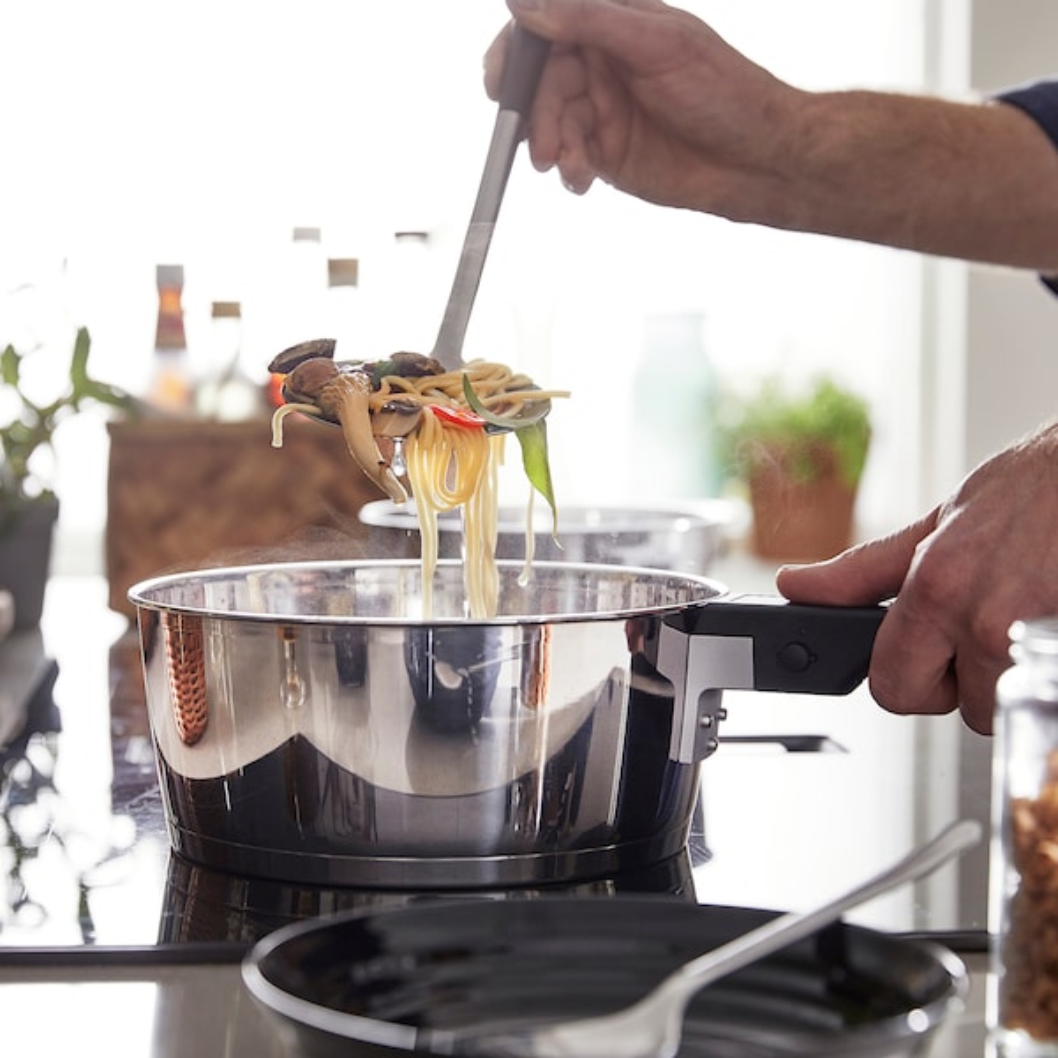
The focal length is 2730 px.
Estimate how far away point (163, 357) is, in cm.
182.9
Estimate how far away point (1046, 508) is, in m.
0.945
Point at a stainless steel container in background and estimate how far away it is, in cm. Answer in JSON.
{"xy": [575, 535], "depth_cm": 140.5}
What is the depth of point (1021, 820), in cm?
72.7
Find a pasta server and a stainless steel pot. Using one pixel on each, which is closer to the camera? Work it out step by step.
Pasta server: pixel (492, 186), depth: about 106.4 cm
Stainless steel pot: pixel (454, 715), depth: about 89.5 cm
Compare the depths: 89.5 < 106.4
Answer: stainless steel pot
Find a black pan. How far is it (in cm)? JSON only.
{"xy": [593, 976], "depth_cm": 76.0}
